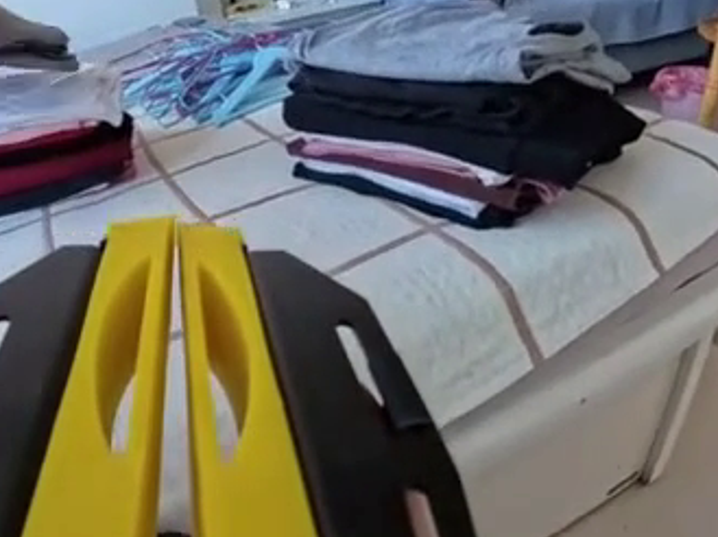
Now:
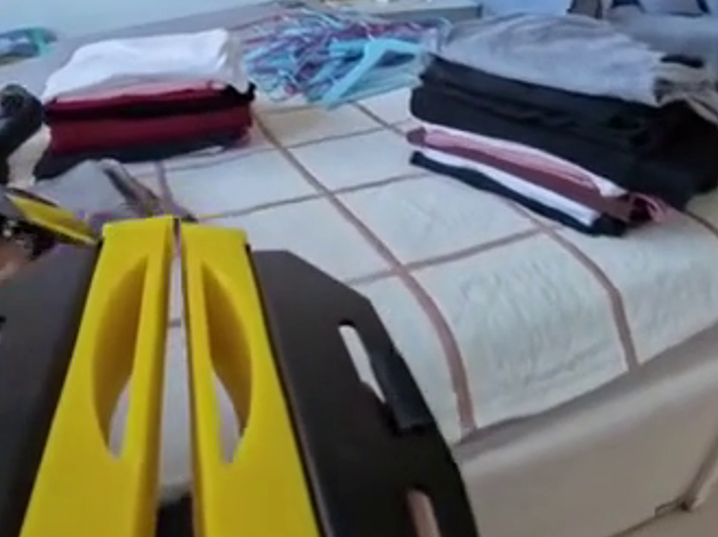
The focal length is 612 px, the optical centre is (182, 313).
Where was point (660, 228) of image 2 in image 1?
[552, 211]
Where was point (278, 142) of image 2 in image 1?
[163, 171]
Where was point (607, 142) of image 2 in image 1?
[485, 129]
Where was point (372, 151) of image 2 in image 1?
[255, 168]
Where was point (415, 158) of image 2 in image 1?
[298, 170]
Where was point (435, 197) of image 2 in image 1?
[317, 209]
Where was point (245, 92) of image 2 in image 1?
[121, 125]
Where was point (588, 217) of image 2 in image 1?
[474, 210]
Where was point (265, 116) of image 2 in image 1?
[152, 145]
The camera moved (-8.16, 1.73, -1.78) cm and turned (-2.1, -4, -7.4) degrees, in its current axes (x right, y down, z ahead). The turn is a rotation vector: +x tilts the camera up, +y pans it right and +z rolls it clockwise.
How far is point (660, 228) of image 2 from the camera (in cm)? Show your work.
Match in image 1: (552, 211)
Lens distortion: too large to triangulate
Estimated depth ≈ 51.7 cm
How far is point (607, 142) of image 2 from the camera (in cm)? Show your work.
Match in image 1: (485, 129)
Lens distortion: too large to triangulate
Estimated depth ≈ 49.1 cm
